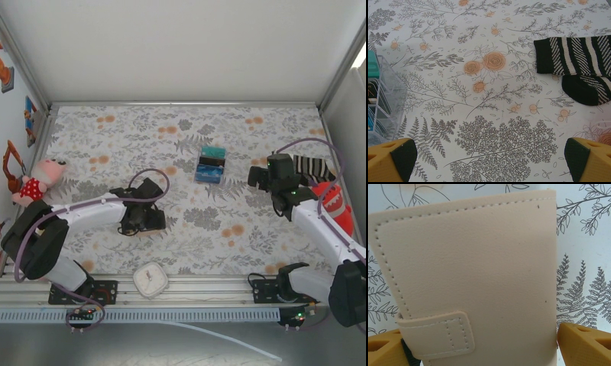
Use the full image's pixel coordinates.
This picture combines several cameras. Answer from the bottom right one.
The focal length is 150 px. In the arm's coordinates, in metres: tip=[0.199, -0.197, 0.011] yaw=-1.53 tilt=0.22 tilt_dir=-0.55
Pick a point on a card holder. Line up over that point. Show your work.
Card holder: at (474, 271)
Going straight down, the gripper lands at: (490, 330)
Offset right in the picture: about -0.008 m
Offset up in the picture: about 0.044 m
Picture right, in the arm's axes = (cos(yaw), sin(yaw)) = (cos(-1.53), sin(-1.53)) = (0.041, -0.999)
Picture up, in the arm's axes = (-sin(yaw), cos(yaw)) = (0.999, 0.041)
Move = offset right * picture right + offset up * picture up = -0.008 * (0.041, -0.999) + 0.044 * (0.999, 0.041) = (0.044, 0.010) m
Target = tip + move = (0.199, -0.197) + (0.044, 0.010) = (0.243, -0.187) m
Distance to move = sqrt(0.044^2 + 0.010^2) = 0.045 m
Lined up already (within 0.02 m)? 0.045 >= 0.02, so no
